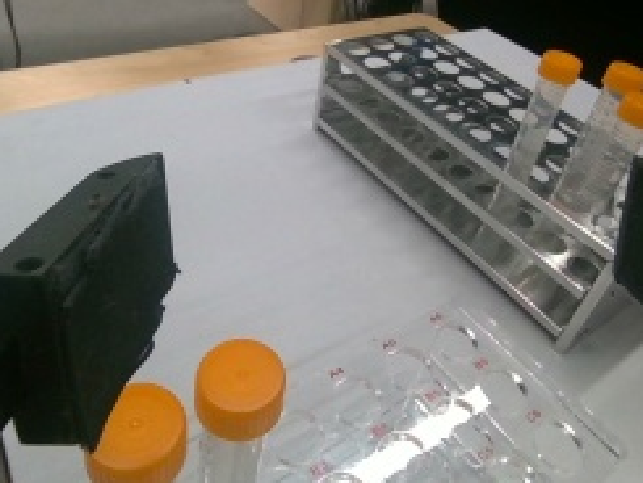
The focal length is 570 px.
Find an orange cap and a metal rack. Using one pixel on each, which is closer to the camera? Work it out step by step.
Orange cap: at (240, 371), depth: about 13.2 cm
Metal rack: at (418, 106), depth: about 35.8 cm
Compare the depths: 13.2 < 35.8
Answer: orange cap
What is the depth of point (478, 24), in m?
1.51
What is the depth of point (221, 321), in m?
0.29
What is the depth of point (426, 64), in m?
0.41
